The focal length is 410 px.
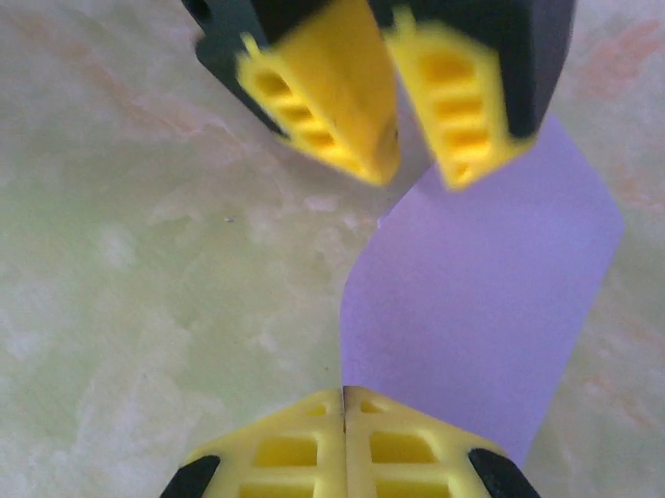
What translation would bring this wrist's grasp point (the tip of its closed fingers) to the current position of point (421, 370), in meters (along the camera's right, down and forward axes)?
(0.030, 0.008, 0.056)

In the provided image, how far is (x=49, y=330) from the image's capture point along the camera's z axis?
122 millimetres

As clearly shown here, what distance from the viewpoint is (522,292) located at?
0.177m

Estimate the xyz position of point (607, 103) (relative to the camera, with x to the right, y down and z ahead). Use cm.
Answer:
(18.6, -10.0, 27.3)

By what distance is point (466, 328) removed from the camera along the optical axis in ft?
0.528

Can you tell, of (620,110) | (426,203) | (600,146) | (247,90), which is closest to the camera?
(247,90)

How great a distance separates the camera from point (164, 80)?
173 millimetres

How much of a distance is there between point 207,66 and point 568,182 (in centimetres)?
19.6

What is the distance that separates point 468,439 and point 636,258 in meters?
0.208

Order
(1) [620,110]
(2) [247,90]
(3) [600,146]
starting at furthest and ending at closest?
(1) [620,110], (3) [600,146], (2) [247,90]

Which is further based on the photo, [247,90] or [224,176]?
[224,176]

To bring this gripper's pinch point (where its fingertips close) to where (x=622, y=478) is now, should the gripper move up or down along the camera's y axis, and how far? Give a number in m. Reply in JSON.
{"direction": "down", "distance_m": 0.055}

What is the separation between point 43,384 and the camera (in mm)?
116

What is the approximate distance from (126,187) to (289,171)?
63 mm

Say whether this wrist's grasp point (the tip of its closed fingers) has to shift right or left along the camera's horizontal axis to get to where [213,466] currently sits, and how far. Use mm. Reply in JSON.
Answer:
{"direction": "left", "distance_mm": 20}

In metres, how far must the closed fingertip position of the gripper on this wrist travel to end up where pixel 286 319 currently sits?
0.058

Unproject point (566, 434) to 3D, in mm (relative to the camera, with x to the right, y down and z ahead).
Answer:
(93, 74, 161)

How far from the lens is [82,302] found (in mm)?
128

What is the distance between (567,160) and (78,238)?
9.47 inches

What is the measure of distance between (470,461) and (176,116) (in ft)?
0.534

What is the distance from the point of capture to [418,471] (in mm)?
59

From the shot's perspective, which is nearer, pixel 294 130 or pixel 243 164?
pixel 294 130

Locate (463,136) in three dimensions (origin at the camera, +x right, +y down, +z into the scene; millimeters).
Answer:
(31, -27, 96)

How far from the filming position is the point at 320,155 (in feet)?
0.416

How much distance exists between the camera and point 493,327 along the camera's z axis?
16.5 cm

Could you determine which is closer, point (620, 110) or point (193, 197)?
point (193, 197)

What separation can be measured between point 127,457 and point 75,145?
110mm
